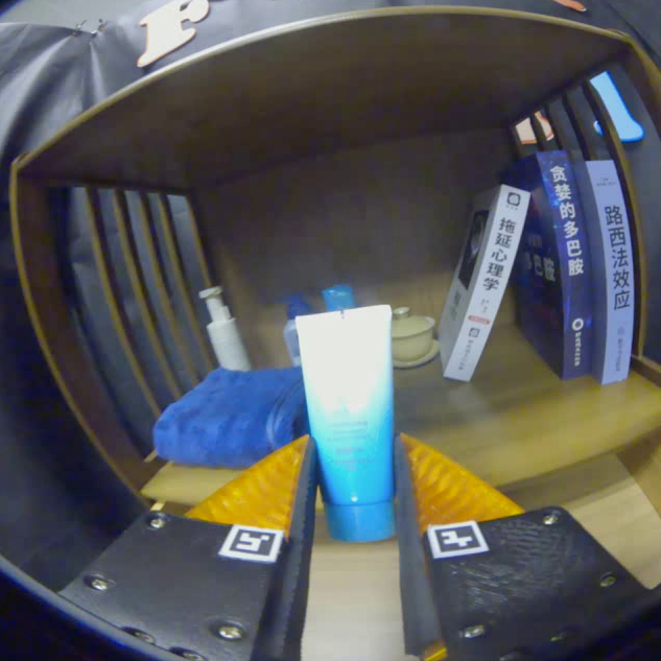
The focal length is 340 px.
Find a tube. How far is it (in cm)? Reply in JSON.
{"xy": [349, 411], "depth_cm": 12.0}
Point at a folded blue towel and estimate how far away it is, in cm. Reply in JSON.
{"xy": [225, 427], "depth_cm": 27.5}
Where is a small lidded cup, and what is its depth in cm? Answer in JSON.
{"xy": [411, 335], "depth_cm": 42.6}
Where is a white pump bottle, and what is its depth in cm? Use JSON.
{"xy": [225, 333], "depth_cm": 43.8}
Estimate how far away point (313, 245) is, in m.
0.51
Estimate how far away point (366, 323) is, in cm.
12.5
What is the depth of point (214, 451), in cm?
26.5
